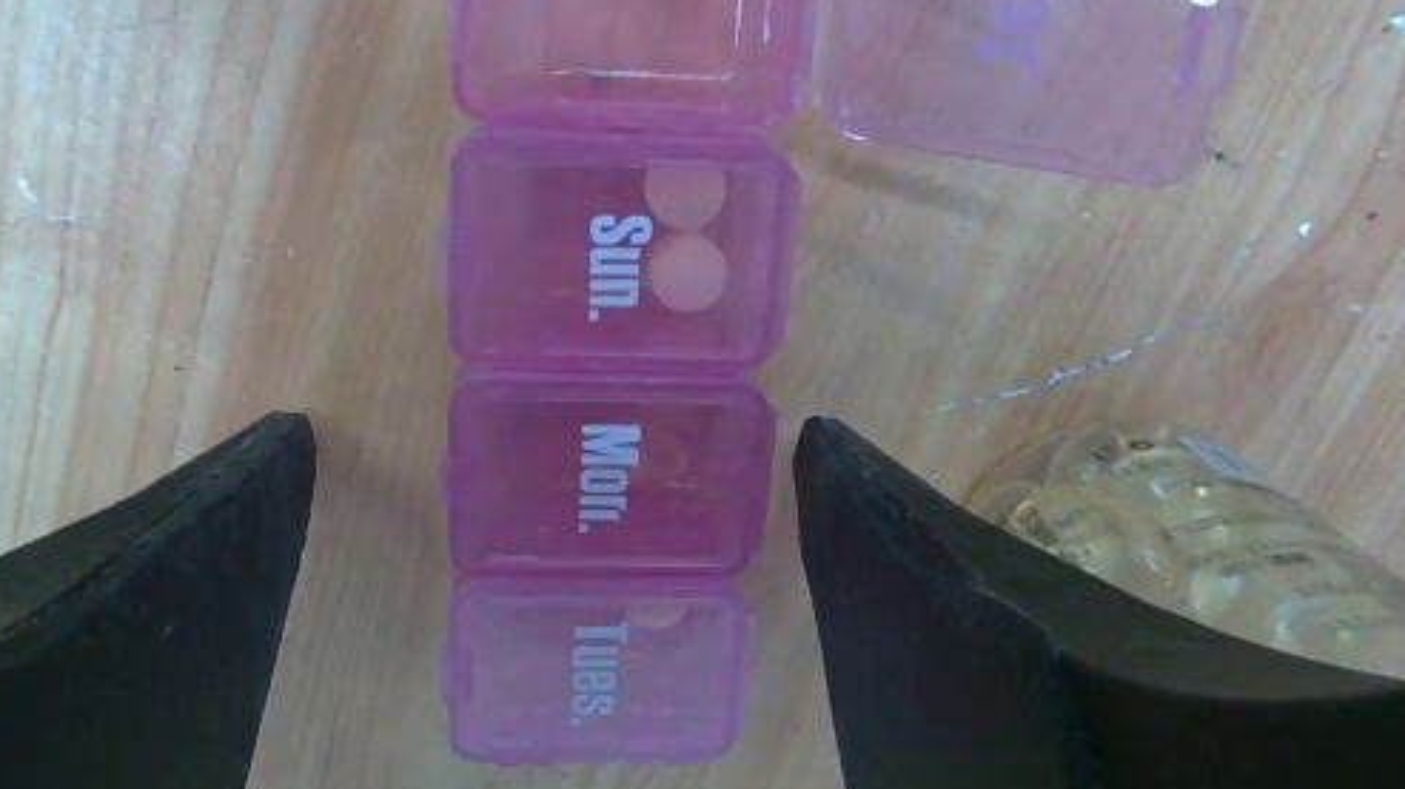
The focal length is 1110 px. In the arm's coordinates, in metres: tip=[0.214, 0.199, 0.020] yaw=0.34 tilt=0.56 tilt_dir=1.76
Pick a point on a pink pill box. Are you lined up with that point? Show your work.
Pink pill box: at (565, 670)
Spot straight below the gripper: (550, 446)
Offset right in the picture: about 0.000 m
Offset up in the picture: about -0.026 m
Picture right, in the arm's axes = (cos(yaw), sin(yaw)) = (cos(0.34), sin(0.34)) = (0.943, 0.333)
Picture up, in the arm's axes = (-sin(yaw), cos(yaw)) = (-0.333, 0.943)
Move = offset right * picture right + offset up * picture up = 0.000 * (0.943, 0.333) + (-0.026) * (-0.333, 0.943) = (0.009, -0.025) m
Goal = tip + move = (0.214, 0.199) + (0.009, -0.025) = (0.223, 0.174) m
Distance to move = sqrt(0.009^2 + (-0.025)^2) = 0.027 m
Lined up (within 0.02 m)? 0.027 >= 0.02, so no
